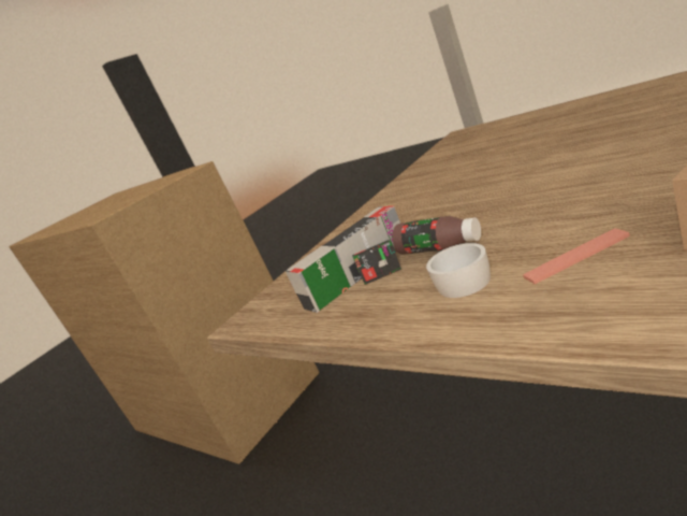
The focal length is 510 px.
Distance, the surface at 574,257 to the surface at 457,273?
12.4 centimeters
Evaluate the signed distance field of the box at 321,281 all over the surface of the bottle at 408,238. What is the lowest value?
1.5 centimeters
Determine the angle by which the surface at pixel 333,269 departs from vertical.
0 deg
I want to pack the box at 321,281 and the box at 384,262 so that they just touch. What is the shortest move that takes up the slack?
0.7 centimeters
